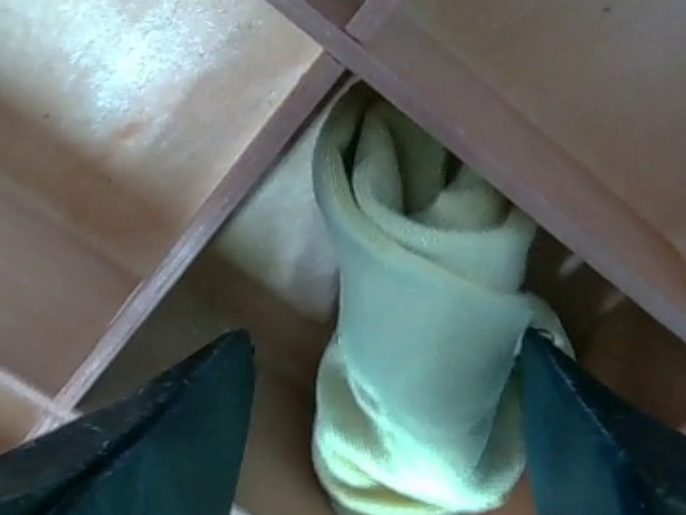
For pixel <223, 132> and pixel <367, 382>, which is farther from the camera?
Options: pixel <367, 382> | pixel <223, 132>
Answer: pixel <223, 132>
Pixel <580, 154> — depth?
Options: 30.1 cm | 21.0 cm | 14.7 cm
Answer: 14.7 cm
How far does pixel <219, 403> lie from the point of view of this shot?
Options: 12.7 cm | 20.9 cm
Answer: 12.7 cm
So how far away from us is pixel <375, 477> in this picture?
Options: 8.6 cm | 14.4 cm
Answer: 14.4 cm
